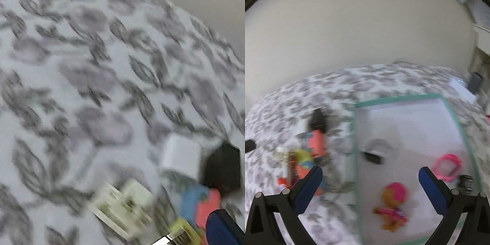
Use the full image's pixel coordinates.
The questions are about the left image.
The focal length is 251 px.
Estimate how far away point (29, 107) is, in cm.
25.4
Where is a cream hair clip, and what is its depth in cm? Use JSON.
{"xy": [123, 206], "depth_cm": 18.7}
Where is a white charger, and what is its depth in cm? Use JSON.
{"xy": [180, 155], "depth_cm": 23.9}
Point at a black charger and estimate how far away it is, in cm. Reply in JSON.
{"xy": [223, 165], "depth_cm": 22.9}
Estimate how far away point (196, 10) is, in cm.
42.4
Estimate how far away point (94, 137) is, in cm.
25.5
